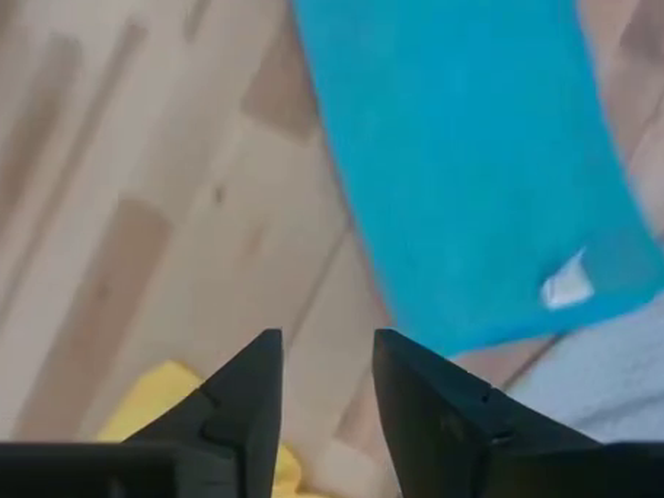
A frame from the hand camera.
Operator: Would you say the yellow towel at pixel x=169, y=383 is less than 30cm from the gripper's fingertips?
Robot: yes
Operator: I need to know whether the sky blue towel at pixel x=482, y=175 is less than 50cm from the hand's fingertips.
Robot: yes
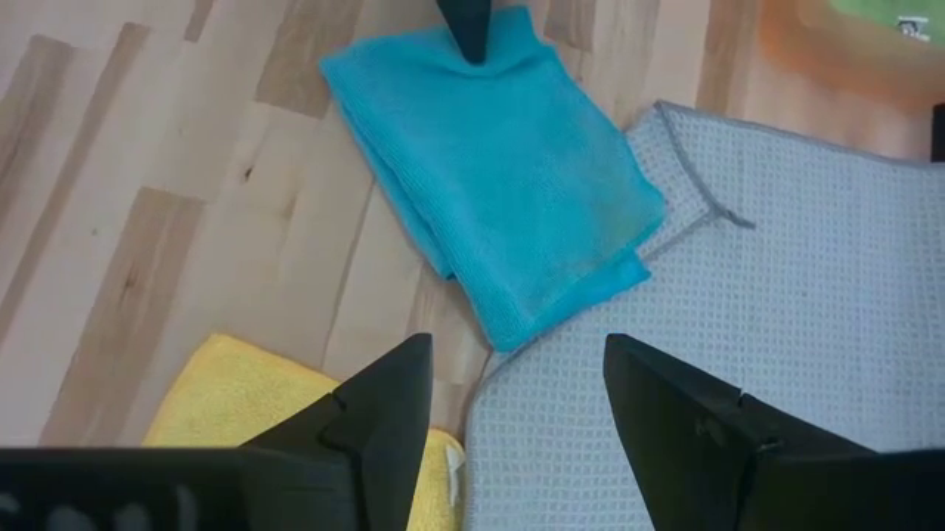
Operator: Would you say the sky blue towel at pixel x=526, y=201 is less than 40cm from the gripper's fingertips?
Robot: yes
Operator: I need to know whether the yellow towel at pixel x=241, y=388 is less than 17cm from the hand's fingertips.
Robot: no
